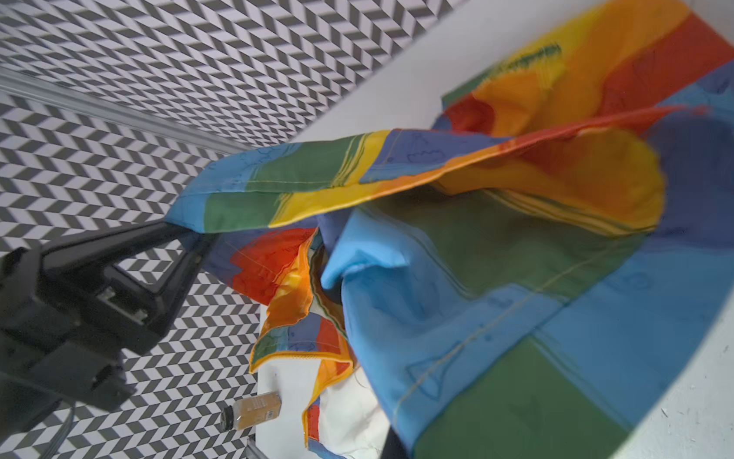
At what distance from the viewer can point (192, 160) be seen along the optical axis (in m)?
0.86

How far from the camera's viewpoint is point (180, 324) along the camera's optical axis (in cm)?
78.8

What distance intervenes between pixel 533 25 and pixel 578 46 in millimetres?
108

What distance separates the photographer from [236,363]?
2.809 feet

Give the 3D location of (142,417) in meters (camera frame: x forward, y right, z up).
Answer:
(0.729, -0.512, -0.413)

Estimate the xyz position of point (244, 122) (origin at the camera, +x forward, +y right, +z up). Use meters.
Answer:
(0.766, -0.284, 0.237)

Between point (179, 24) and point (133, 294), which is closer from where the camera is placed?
point (133, 294)

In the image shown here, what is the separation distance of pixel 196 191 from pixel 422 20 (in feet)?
1.33

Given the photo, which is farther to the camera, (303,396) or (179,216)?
(303,396)

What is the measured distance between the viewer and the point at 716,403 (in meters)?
0.16

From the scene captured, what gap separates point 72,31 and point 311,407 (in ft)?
2.27

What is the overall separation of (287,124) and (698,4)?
71.6cm

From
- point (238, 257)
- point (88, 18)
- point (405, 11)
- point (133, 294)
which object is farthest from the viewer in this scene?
point (88, 18)

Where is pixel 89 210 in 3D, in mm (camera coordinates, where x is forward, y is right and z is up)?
(741, -600, 33)

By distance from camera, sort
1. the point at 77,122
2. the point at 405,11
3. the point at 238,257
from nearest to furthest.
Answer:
1. the point at 238,257
2. the point at 405,11
3. the point at 77,122

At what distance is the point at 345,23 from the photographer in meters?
0.47

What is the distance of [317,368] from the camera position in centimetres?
56.1

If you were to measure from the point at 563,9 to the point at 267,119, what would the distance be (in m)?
0.63

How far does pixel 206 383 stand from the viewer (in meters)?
0.81

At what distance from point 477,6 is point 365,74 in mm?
227

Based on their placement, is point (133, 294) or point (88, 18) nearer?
point (133, 294)

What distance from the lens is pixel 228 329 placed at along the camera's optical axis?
852 millimetres

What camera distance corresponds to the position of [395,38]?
0.48m
